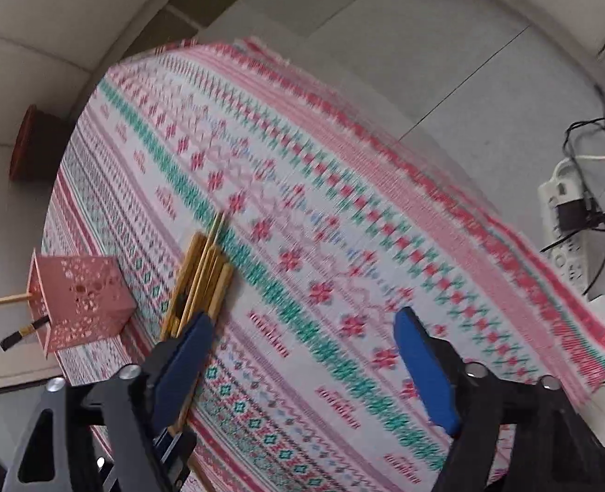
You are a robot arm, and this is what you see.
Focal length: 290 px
Distance from camera to the surface at (541, 247): does it exceed 6 inches? Answer in JSON. -> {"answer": true}
What's the depth of the surface at (315, 128) in this frame? Use inches. Answer in JSON. -> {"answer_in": 7.0}
The surface at (132, 325) or the surface at (494, 43): which one is nearer the camera? Answer in JSON. -> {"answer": "surface at (132, 325)"}
3.9 inches: is the surface at (293, 107) farther than that from the camera? Answer in JSON. -> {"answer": true}
distance from camera to the surface at (192, 200)? Use inches. Answer in JSON. -> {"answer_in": 8.6}
Please estimate how far the surface at (132, 325) lies from the surface at (541, 247). Use inches. Answer in JSON. -> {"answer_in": 21.3}
Please estimate how far the surface at (293, 107) lies from the surface at (342, 199). Use inches. Answer in JSON. -> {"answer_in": 3.0}
